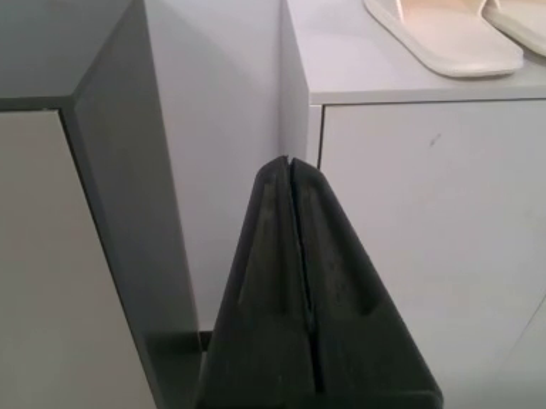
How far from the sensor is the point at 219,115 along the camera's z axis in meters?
0.587

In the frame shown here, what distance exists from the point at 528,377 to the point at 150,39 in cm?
59.2

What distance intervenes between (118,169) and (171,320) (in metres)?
0.302

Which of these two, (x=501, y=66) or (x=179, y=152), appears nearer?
(x=501, y=66)

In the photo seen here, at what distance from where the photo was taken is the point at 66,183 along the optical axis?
13.02 inches

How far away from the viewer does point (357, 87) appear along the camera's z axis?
30.2 cm

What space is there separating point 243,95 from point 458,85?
1.019ft

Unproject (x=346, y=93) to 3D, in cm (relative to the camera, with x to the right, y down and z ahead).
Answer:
(4.7, -7.2, 30.0)

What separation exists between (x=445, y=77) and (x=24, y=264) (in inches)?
14.32

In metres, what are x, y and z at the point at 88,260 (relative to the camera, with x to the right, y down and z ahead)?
(-0.155, 0.047, 0.383)

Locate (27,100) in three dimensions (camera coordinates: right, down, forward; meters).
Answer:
(-0.159, -0.068, 0.289)

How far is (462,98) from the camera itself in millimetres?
314

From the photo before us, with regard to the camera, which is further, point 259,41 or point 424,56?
point 259,41

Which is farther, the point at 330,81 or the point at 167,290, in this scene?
the point at 167,290

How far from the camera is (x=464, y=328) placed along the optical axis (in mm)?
487

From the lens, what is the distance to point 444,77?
12.45 inches

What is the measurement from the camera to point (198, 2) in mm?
496

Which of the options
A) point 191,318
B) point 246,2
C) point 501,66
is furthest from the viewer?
point 191,318

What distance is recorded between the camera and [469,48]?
0.316 m

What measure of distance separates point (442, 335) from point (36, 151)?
1.391 feet

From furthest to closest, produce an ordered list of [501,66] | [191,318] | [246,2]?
[191,318] → [246,2] → [501,66]

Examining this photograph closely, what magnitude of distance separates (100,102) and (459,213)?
29.7cm

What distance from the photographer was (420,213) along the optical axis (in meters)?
0.377
